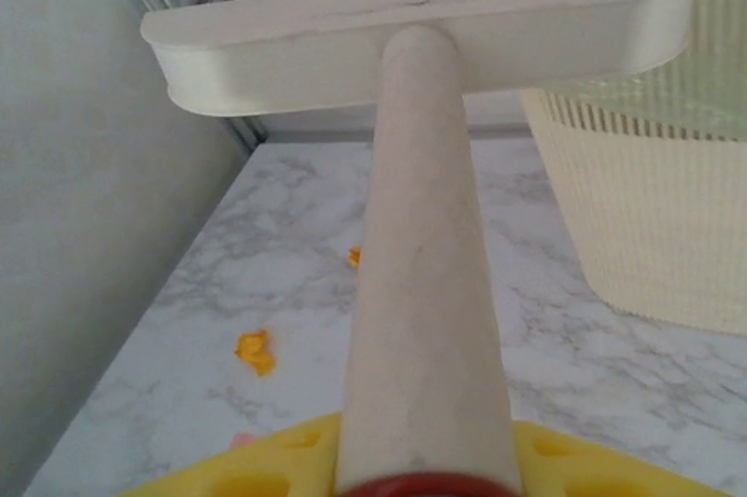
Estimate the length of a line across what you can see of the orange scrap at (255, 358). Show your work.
Actual span ≈ 3.8 cm
Opposite edges: (250, 333), (259, 375)
Apparent span = sqrt((259 - 250)^2 + (375 - 333)^2) = 43 px
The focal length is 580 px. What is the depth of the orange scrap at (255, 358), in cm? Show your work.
Distance = focal length * actual span / apparent span = 580 * 3.8 / 43 = 51.3 cm
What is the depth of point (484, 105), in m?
0.627
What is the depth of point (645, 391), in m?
0.402
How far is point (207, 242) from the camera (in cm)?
67.2
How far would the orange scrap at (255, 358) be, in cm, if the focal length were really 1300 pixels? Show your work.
Distance = focal length * actual span / apparent span = 1300 * 3.8 / 43 = 114.9 cm
